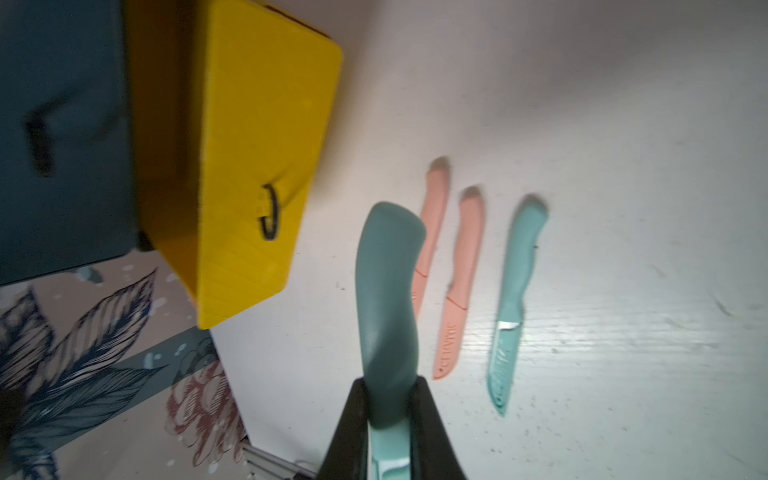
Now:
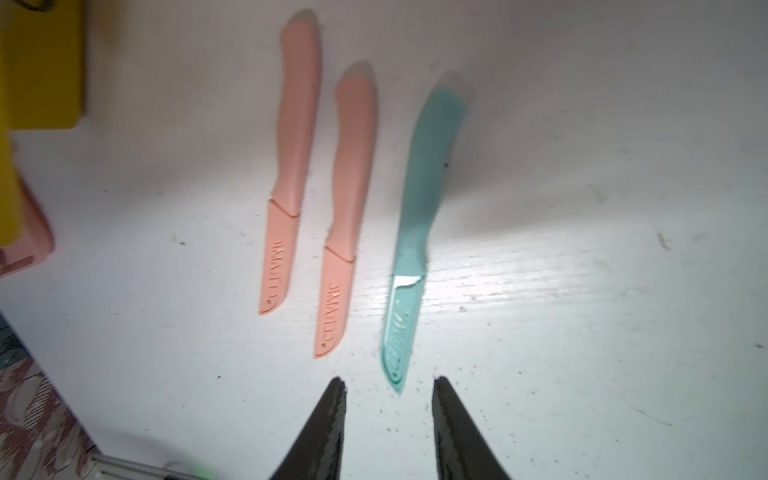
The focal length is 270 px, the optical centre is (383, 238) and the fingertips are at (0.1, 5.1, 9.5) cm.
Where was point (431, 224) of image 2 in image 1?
[526, 286]
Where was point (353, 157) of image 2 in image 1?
[468, 240]
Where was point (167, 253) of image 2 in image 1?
[331, 294]
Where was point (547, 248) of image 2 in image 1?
[622, 308]
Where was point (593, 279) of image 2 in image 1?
[666, 334]
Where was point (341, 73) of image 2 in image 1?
[462, 191]
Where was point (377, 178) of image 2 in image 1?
[484, 253]
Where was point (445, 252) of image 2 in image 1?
[538, 306]
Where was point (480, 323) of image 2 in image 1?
[570, 363]
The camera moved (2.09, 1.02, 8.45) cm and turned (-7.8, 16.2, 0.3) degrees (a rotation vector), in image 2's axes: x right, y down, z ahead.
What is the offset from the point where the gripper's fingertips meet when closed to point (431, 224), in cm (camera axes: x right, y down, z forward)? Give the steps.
Same point in image 1: (526, 286)
Lens distortion: small, but non-square pixels can throw off triangulation
Depth ≈ 13.9 cm
Right of the camera = (x − centre x) × depth / focal length = (431 − 383) × 13.9 / 270 = 2.5 cm
Down from the camera = (y − centre y) × depth / focal length = (224 − 238) × 13.9 / 270 = -0.7 cm
From the fingertips = (right, down, depth) − fingertips = (2.5, -0.7, 13.9) − (0.1, 5.1, 9.5) = (2.4, -5.8, 4.4) cm
Between the fingers? no
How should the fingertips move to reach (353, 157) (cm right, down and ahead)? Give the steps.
Same point in image 1: (468, 240)
Lens distortion: small, but non-square pixels can throw off triangulation
Depth ≈ 13.7 cm
Right of the camera ≈ -1.5 cm
Down from the camera ≈ -3.8 cm
From the fingertips = (right, down, depth) − fingertips = (-1.5, -3.8, 13.7) − (0.1, 5.1, 9.5) = (-1.6, -8.9, 4.2) cm
Between the fingers? no
